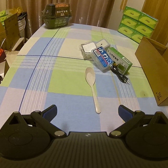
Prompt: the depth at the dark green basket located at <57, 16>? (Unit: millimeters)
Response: Estimated at 471 mm.

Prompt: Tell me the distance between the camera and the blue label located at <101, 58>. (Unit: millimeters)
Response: 336 mm, roughly.

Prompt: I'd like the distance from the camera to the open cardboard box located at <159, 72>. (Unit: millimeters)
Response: I'd estimate 286 mm.

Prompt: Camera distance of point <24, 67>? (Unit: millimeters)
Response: Roughly 313 mm.

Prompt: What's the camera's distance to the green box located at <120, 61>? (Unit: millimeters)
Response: I'd estimate 338 mm.

